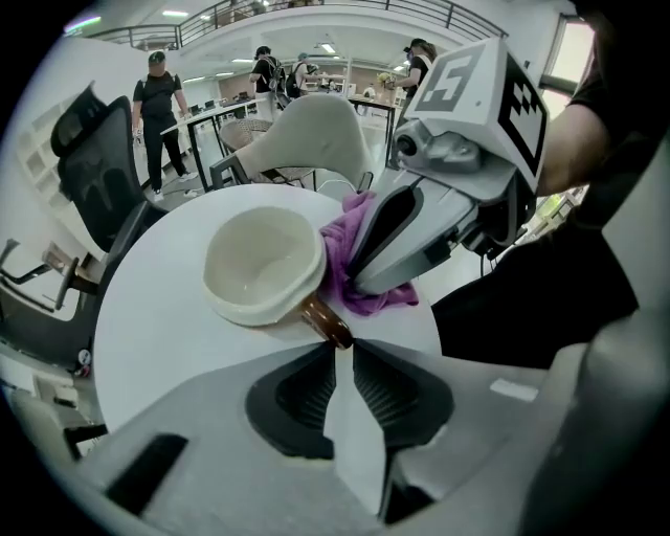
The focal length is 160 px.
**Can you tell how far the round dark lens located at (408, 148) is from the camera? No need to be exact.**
0.10 meters

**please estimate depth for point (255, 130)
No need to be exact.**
0.79 meters

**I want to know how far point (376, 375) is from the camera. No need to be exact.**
0.08 meters

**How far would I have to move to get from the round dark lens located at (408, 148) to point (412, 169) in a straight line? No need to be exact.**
0.02 meters

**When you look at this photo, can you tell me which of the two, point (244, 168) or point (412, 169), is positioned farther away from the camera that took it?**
Point (244, 168)

